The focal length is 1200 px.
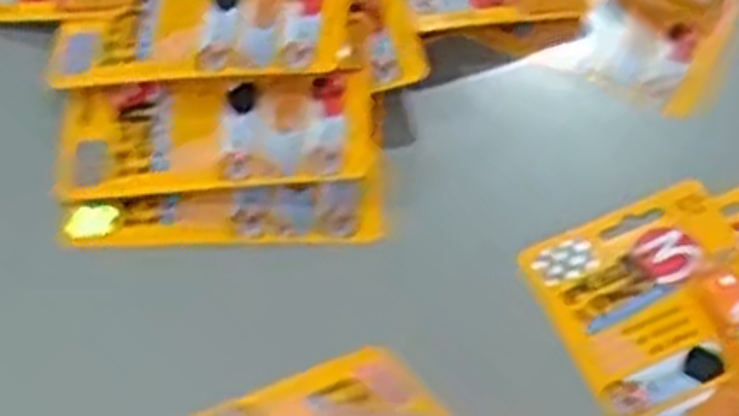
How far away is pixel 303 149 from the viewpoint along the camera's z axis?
0.64 m

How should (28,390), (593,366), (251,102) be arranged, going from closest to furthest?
1. (593,366)
2. (251,102)
3. (28,390)

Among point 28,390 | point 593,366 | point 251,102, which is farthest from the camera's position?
point 28,390

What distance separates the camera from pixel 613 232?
62.9 cm

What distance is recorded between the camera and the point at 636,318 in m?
0.59

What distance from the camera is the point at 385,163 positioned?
67.4cm

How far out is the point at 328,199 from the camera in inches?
25.22

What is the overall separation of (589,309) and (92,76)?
0.29 metres

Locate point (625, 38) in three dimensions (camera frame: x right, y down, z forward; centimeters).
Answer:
(15.1, -10.0, 70.0)

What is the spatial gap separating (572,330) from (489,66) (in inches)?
6.67

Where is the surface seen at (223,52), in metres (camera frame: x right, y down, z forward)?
(-0.076, -0.082, 0.642)

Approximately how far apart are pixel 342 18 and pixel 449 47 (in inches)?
2.54

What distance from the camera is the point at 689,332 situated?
59.2cm

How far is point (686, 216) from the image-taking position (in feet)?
2.04

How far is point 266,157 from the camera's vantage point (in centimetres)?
63.5

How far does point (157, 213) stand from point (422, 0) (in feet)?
0.62

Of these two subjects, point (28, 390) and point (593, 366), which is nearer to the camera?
point (593, 366)

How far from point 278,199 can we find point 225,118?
0.05 meters

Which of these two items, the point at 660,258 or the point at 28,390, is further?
the point at 28,390

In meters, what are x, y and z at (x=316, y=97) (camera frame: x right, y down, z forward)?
(-0.028, -0.059, 0.644)

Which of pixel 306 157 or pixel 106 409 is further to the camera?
pixel 106 409

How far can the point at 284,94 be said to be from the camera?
2.114 feet

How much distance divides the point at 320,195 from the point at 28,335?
242 mm
